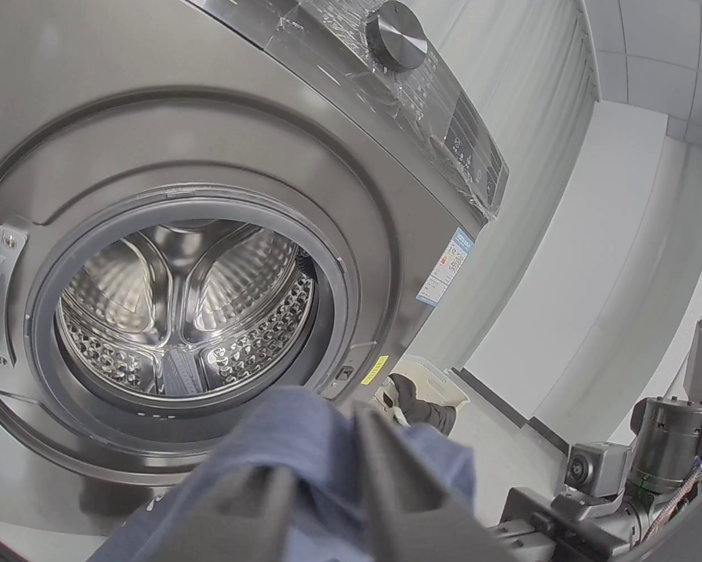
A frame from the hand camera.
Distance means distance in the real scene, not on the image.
### What's the as-the-crow-flies distance from the spot at (x=514, y=193) to the spot at (x=161, y=182)? Tell me briefly.
The distance is about 187.1 cm.

### What's the as-the-crow-flies distance from the spot at (x=102, y=184) to the spot at (x=551, y=463)? Tell me briefly.
The distance is about 257.2 cm.

### What's the as-the-crow-flies distance from the spot at (x=329, y=191) to the spot at (x=254, y=57)? Tell me briefly.
The distance is about 12.8 cm.

### Could you estimate how far the spot at (x=405, y=318) is from the camera? Tell me briefly.
The depth is 41.3 cm.

### What's the distance to the spot at (x=102, y=184) from the camera position? Tell me briefly.
Close to 14.8 cm.

### Please tell me whether the spot at (x=161, y=182) or the spot at (x=329, y=191) is farther from the camera. Tell me briefly.
The spot at (x=329, y=191) lies farther out.

### Distance of the spot at (x=514, y=193) from the lens? Tell me briefly.
Roughly 159.9 cm.

